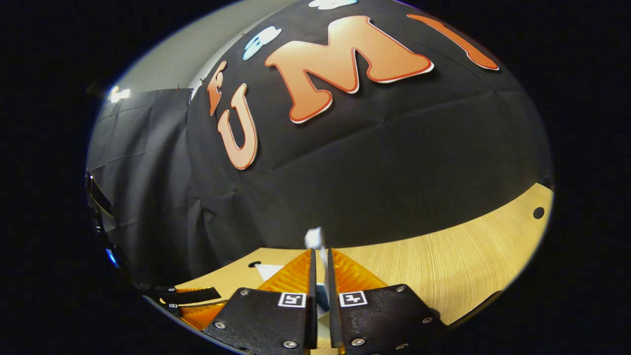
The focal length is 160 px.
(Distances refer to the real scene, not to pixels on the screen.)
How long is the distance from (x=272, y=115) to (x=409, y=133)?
340 mm

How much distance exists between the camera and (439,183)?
9.29 inches

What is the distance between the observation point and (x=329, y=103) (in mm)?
298

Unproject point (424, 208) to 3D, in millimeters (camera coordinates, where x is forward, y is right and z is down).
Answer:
(265, 220, 63)

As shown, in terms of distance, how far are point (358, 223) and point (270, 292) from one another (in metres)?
0.32

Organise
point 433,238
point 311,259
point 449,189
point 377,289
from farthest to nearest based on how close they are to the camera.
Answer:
point 433,238
point 449,189
point 311,259
point 377,289

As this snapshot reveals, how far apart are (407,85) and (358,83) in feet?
0.33

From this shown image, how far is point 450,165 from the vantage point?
8.45 inches

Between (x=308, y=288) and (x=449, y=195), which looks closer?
(x=308, y=288)

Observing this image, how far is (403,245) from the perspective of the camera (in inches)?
11.42

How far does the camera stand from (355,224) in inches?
14.01

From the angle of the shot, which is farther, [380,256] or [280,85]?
[280,85]

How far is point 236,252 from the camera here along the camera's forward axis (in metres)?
0.65

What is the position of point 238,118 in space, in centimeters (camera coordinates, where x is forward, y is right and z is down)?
(46.5, -27.2, -25.1)

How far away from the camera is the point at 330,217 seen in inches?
15.16

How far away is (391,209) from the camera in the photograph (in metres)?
0.30

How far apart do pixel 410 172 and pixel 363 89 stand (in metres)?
0.21

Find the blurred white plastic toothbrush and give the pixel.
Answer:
(315,244)
